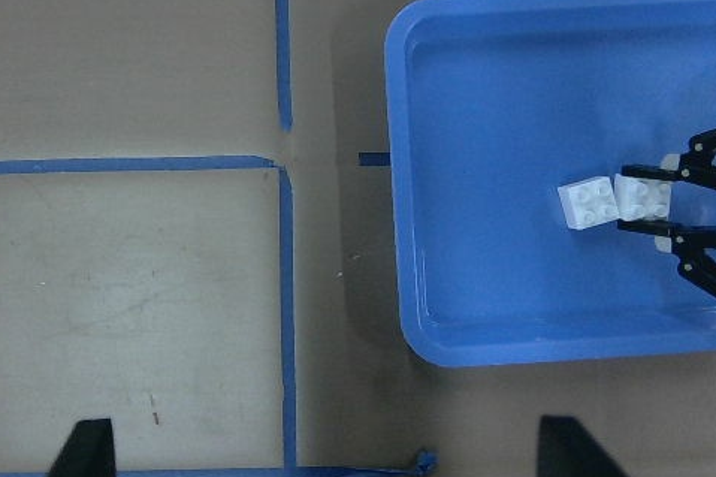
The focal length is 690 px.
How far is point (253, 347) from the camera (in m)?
0.529
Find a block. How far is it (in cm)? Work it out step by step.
Position in the image: (589, 204)
Edges: (564, 209), (613, 196)
Span in the image = √((613 - 564)² + (209 - 196)²) = 51 px
Actual span ≈ 3.6 cm
Distance = focal length · actual span / span in the image = 690 · 3.6 / 51 = 48.7 cm
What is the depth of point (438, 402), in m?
0.529
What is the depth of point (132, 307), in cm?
52.8
